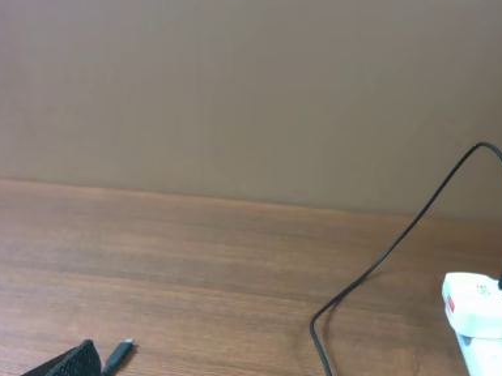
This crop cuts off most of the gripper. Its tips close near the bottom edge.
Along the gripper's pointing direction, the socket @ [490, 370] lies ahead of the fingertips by 6.7 in.
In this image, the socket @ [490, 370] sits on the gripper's right.
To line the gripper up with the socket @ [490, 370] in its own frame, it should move 5.5 in to the right and 6.7 in down.
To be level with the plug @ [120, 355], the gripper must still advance 7.4 in.
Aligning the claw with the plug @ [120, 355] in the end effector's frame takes 5.9 in to the left and 6.9 in down.
